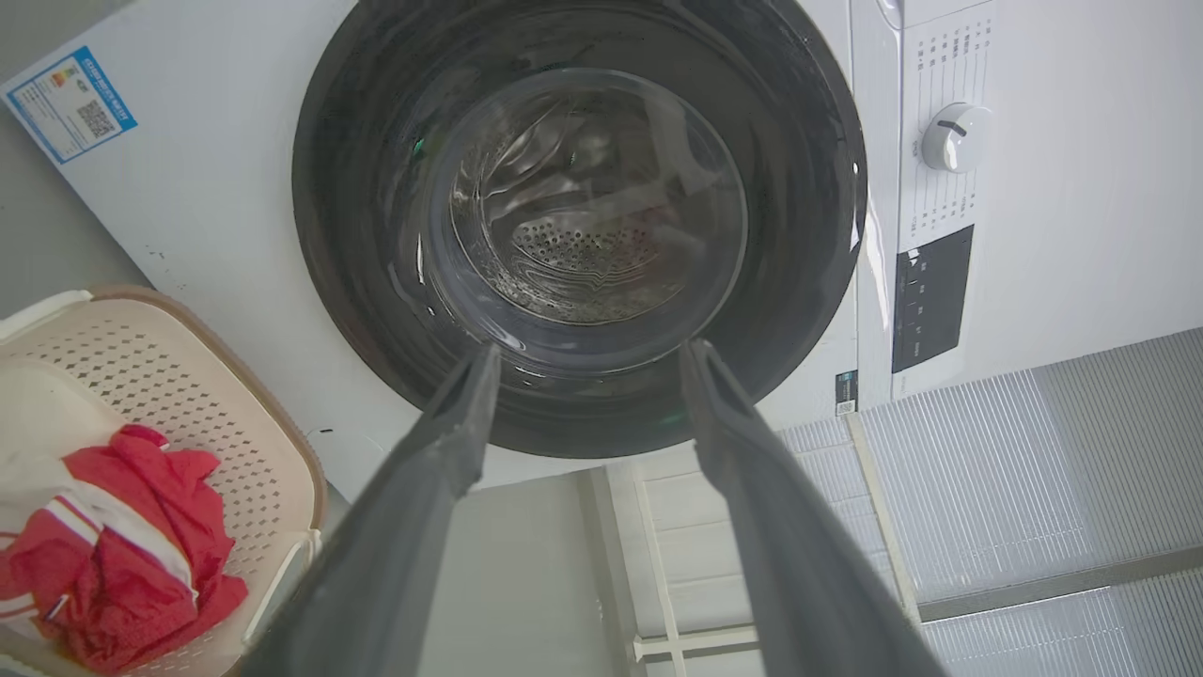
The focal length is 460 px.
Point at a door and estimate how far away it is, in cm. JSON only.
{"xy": [578, 216], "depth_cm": 47.1}
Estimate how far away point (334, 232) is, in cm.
40.1
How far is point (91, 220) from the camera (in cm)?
44.1
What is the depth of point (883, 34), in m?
0.340
